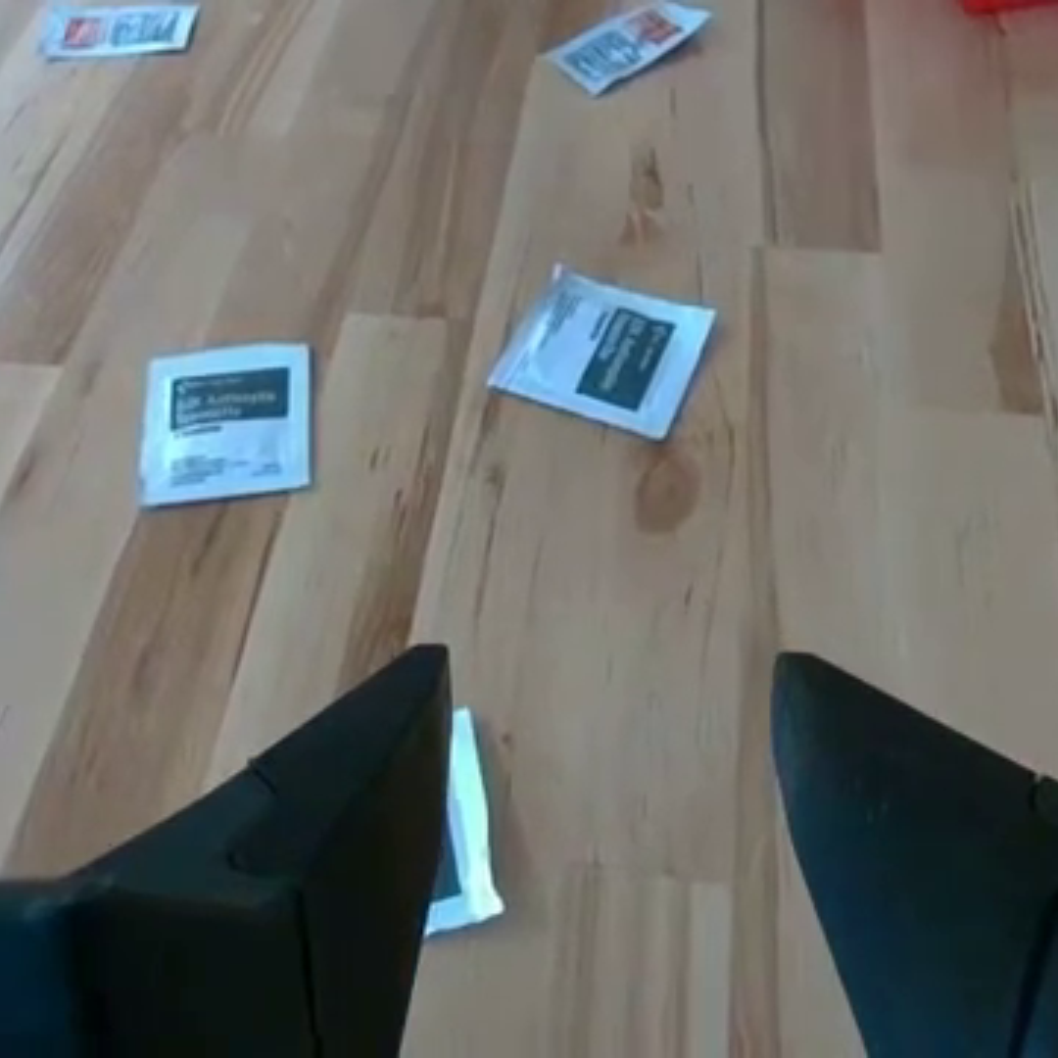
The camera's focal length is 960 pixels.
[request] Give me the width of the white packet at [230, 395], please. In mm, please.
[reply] Approximately 51mm.
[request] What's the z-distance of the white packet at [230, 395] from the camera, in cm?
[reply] Approximately 30.2cm.
